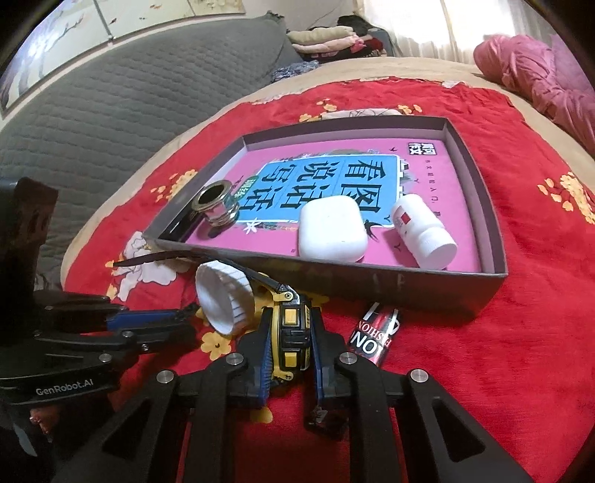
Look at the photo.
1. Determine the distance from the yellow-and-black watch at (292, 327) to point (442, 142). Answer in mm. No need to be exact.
About 265mm.
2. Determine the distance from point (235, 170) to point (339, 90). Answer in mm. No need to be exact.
About 382mm.
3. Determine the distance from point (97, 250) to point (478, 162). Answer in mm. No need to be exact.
About 579mm.
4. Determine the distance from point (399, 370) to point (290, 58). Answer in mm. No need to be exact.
About 1856mm.
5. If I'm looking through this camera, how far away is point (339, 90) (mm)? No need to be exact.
About 456mm.
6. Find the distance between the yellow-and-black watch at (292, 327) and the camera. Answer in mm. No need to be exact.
About 95mm.
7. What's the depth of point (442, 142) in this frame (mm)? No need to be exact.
About 205mm.
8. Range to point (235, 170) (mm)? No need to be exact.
About 303mm.
